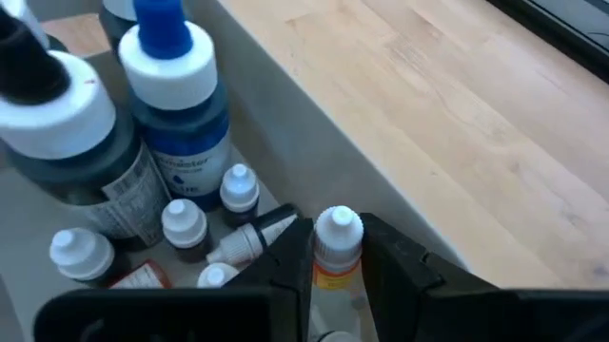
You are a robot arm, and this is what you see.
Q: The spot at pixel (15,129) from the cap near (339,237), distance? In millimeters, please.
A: about 96 millimeters
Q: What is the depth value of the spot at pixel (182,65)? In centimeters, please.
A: about 10.2 centimeters
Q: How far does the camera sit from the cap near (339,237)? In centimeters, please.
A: about 9.1 centimeters
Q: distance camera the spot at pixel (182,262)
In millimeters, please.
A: about 151 millimeters
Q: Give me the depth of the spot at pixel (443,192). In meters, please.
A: about 0.206 meters
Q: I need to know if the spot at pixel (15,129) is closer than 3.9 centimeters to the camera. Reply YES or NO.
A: NO
